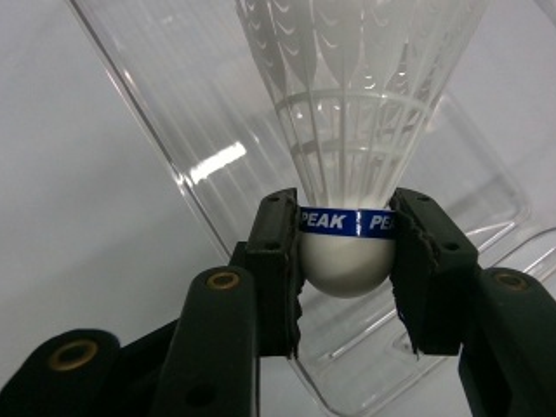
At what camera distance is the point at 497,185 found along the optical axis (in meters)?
0.205

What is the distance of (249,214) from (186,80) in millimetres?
81

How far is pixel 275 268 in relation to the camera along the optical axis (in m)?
0.076

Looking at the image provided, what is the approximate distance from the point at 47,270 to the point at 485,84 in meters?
0.258

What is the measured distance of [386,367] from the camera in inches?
7.17

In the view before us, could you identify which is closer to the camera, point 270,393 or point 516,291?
point 516,291

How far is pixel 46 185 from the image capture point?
0.194 m

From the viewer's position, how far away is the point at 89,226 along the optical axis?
0.627 ft

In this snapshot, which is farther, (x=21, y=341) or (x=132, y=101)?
(x=132, y=101)

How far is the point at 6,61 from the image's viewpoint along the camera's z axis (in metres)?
0.208

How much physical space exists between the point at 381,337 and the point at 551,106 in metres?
0.176

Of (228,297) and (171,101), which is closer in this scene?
(228,297)

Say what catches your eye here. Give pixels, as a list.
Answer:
- white shuttlecock [350, 131]

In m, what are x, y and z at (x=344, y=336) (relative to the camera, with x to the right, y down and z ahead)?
(0.033, 0.063, 0.184)

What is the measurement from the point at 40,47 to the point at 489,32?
26.0 cm

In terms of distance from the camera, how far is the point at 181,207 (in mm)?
194

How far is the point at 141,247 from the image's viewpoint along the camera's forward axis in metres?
0.190

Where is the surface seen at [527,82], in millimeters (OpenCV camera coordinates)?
(154, -78, 220)
